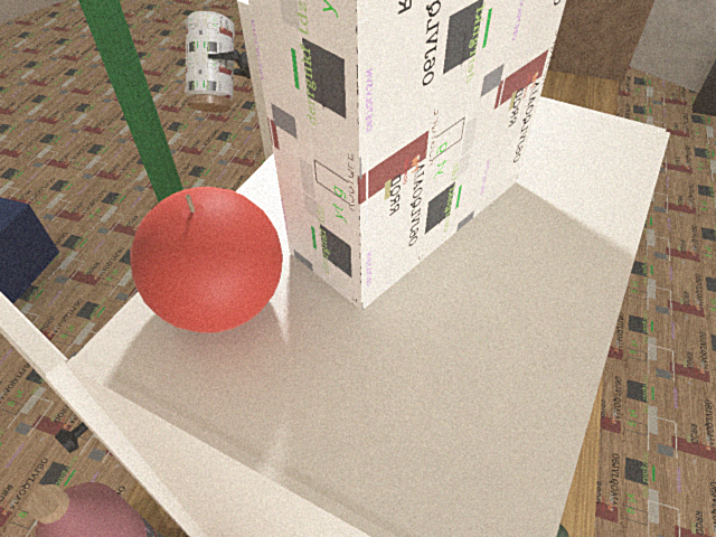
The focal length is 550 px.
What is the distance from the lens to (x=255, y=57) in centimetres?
63.9

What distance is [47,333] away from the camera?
1.793m

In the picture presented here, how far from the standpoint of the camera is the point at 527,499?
260 millimetres

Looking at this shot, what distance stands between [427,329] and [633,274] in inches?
72.30

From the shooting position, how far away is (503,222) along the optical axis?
377 millimetres

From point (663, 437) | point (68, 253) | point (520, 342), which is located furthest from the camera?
point (68, 253)

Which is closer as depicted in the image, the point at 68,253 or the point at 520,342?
the point at 520,342

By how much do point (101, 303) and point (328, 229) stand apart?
5.860ft

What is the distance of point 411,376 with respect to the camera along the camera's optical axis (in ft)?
0.993

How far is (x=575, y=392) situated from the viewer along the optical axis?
0.295 meters

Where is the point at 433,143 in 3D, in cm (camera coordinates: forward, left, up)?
(28.3, -3.9, 6.4)

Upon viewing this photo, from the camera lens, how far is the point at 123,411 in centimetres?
32.4

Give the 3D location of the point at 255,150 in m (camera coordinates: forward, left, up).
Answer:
(2.384, 0.440, 0.507)

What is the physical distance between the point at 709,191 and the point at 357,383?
2359mm

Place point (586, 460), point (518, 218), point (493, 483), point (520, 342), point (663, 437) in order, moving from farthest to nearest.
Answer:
point (663, 437), point (586, 460), point (518, 218), point (520, 342), point (493, 483)

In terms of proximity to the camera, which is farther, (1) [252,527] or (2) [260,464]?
(1) [252,527]

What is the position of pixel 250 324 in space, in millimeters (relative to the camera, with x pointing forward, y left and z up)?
(326, 63, -33)

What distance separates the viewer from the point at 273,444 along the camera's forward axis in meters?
0.279

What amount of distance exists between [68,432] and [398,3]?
0.551 meters

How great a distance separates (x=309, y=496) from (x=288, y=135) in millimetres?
175

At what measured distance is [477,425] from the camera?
0.932 ft

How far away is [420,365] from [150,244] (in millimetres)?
156

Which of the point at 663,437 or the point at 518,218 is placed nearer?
the point at 518,218
